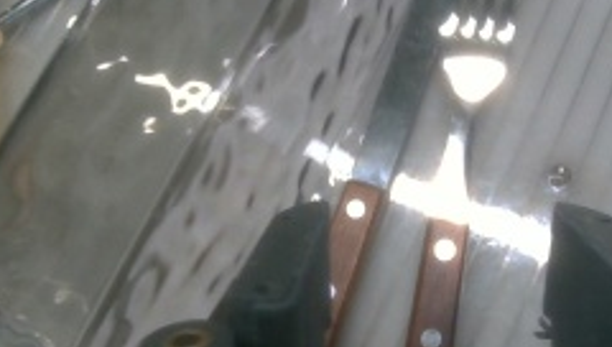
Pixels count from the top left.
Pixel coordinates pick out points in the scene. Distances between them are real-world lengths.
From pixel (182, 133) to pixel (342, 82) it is fifty-eight millimetres.
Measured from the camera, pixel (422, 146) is one hundred eighty-eight millimetres away.
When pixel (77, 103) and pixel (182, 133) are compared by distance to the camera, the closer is pixel (77, 103).
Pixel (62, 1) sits two hundred forty-seven millimetres from the camera.
